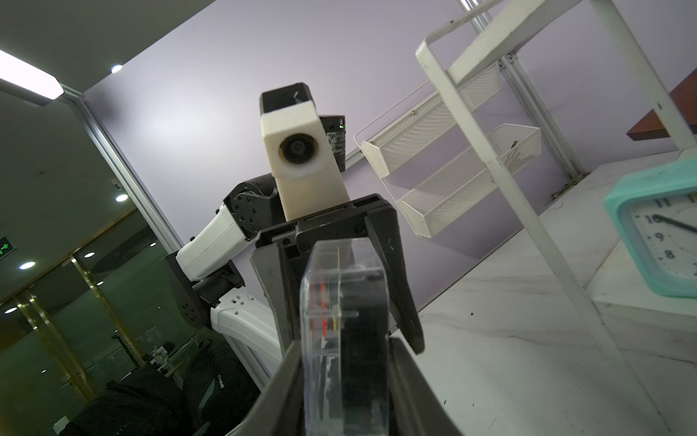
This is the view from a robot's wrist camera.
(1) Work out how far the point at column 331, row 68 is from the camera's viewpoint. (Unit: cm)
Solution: It's roughly 66.4 centimetres from the lens.
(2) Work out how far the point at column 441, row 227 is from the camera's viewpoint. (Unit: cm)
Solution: It's roughly 55.9 centimetres from the lens.
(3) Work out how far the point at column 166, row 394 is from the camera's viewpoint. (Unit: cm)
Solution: It's roughly 128.7 centimetres from the lens.
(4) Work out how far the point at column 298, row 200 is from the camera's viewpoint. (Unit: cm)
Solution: It's roughly 17.7 centimetres from the lens.
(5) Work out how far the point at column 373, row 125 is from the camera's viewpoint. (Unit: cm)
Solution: It's roughly 66.8 centimetres from the lens.
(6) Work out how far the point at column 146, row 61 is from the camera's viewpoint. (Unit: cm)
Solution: It's roughly 63.4 centimetres from the lens.
